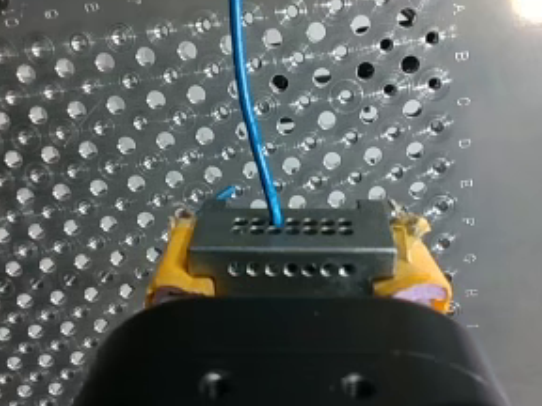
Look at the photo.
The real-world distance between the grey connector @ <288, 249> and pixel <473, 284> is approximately 203 mm.
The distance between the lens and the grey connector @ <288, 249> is 117 mm.
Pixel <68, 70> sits 274 mm from the camera.
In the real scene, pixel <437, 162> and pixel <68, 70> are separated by 183 mm, point to point.
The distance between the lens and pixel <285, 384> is 73 mm.
